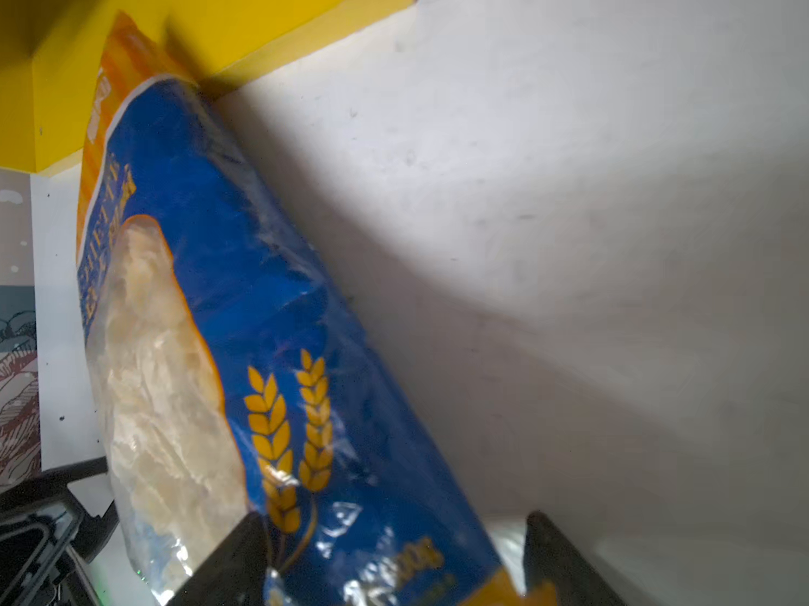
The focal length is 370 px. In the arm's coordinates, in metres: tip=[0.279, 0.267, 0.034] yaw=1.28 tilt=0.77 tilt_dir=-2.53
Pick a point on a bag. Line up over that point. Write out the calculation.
Bag: at (254, 411)
Where the gripper would land: (397, 530)
Offset right in the picture ≈ -0.031 m
Offset up in the picture ≈ 0.028 m
Picture right, in the arm's axes = (cos(yaw), sin(yaw)) = (cos(1.28), sin(1.28)) = (0.287, 0.958)
Picture up, in the arm's axes = (-sin(yaw), cos(yaw)) = (-0.958, 0.287)
Move = offset right * picture right + offset up * picture up = -0.031 * (0.287, 0.958) + 0.028 * (-0.958, 0.287) = (-0.036, -0.022) m
Goal = tip + move = (0.279, 0.267) + (-0.036, -0.022) = (0.243, 0.245) m
Length of the move = sqrt((-0.036)^2 + (-0.022)^2) = 0.042 m
Lined up before moving (within 0.02 m)? 0.042 >= 0.02, so no
